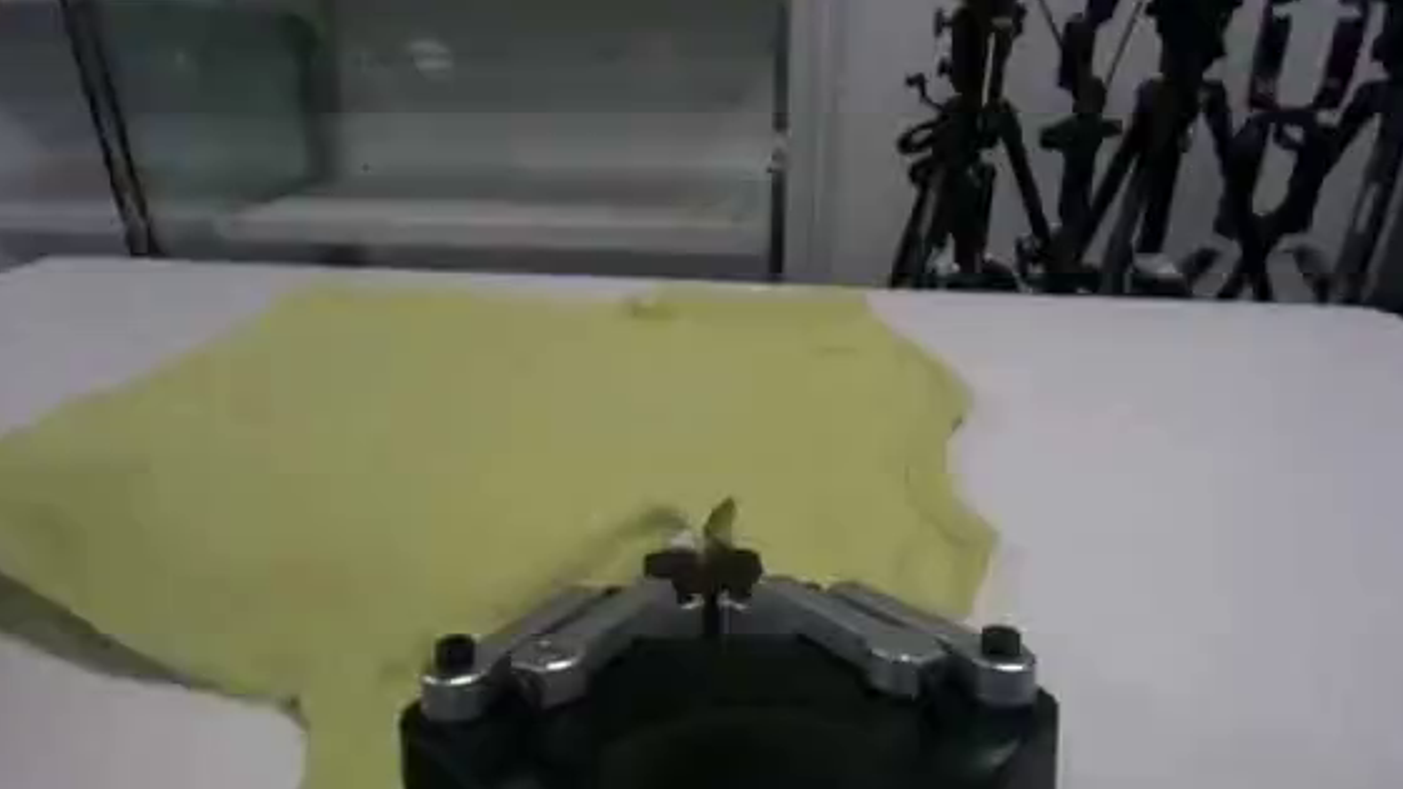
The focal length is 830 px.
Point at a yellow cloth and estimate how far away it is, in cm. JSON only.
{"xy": [412, 457], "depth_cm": 42.8}
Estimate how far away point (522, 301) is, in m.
0.659
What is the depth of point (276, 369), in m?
0.545
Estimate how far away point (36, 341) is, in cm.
61.9
